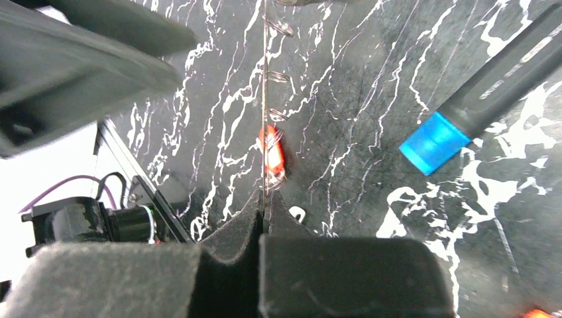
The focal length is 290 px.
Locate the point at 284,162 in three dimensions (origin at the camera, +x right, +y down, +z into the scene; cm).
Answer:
(0.3, 0.1, 27.3)

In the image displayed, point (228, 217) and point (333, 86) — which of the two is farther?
point (228, 217)

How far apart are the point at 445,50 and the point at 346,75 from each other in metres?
0.07

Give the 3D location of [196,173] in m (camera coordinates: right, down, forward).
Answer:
(-0.111, 0.015, 0.374)

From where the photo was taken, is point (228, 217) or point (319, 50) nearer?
point (319, 50)

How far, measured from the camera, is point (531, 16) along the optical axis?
15.5 centimetres

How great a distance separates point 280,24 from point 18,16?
207 mm

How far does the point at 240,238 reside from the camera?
0.268 feet

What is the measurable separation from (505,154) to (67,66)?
0.755ft

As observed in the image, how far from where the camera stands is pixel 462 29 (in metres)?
0.18

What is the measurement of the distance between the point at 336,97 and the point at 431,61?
7.4cm

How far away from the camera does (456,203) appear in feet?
0.59

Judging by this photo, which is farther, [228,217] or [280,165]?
[228,217]

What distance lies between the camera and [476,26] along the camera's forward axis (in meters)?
0.17

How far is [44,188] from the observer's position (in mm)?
608

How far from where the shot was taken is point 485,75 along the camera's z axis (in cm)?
15.8

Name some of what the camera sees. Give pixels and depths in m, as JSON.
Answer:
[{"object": "blue-capped marker", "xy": [464, 112], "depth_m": 0.162}]

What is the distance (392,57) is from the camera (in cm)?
20.4
